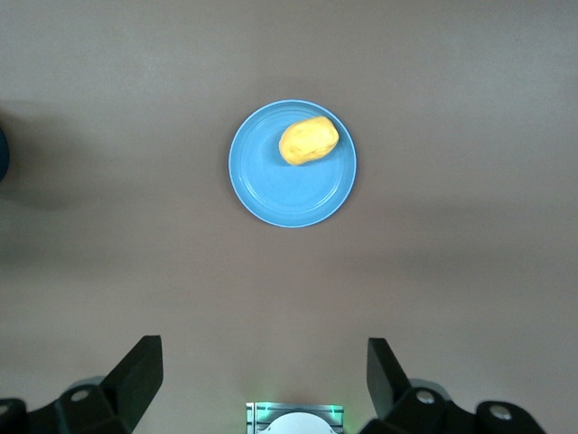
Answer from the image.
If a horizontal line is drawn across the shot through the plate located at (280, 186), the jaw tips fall below it.
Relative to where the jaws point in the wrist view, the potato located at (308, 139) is 5 inches up.
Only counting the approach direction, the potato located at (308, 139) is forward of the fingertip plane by 14 inches.
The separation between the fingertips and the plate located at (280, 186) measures 16 inches.
